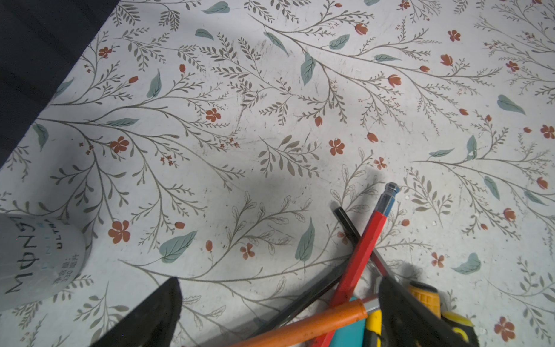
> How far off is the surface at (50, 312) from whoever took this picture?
15.7cm
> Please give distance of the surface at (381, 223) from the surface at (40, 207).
29.0cm
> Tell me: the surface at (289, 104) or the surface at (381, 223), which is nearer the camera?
The surface at (381, 223)
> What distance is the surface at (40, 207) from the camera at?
17.6cm
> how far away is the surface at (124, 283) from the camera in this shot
16.4cm
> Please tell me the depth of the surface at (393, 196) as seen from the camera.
16.8cm
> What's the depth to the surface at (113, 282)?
16.3cm
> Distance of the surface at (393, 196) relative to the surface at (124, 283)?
23.0cm
